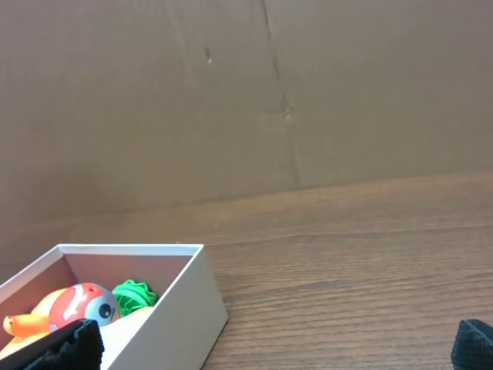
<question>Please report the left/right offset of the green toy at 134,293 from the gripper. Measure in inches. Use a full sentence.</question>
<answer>The side-to-side move that centers the gripper on the green toy at 134,293 is 5.5 in to the left.</answer>
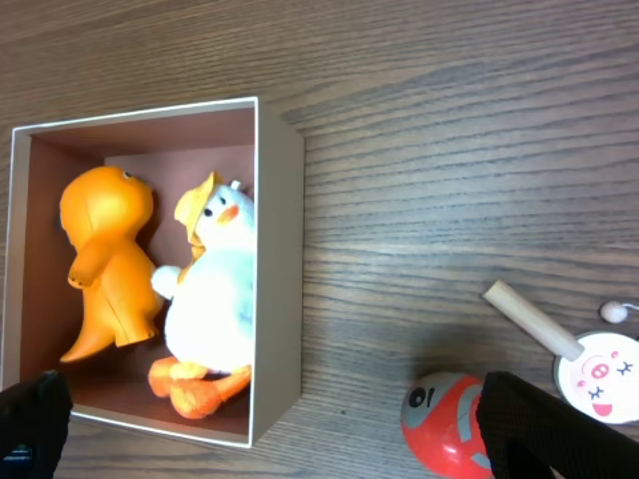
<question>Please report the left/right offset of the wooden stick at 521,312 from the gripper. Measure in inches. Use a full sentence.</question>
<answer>The side-to-side move that centers the gripper on the wooden stick at 521,312 is 5.8 in to the right.</answer>
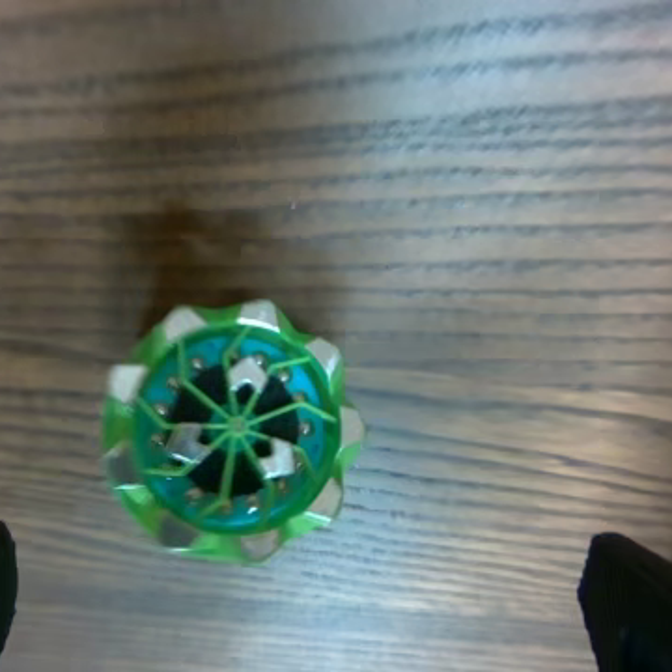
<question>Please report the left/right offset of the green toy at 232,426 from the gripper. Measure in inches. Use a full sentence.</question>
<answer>The side-to-side move that centers the gripper on the green toy at 232,426 is 0.5 in to the left.</answer>
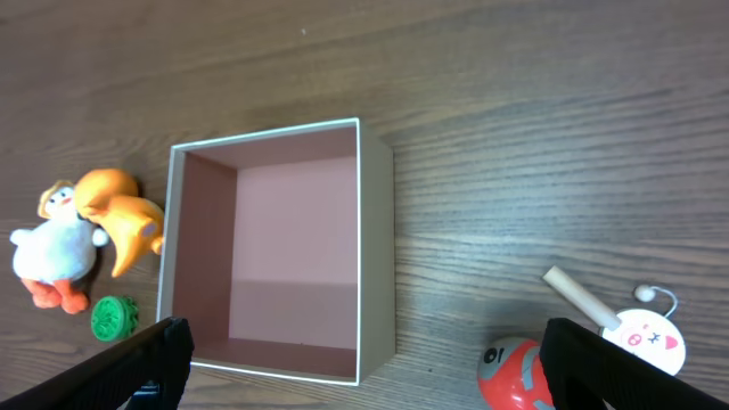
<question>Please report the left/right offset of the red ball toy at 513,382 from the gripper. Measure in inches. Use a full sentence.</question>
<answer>The side-to-side move that centers the gripper on the red ball toy at 513,382 is 3.9 in to the right.</answer>
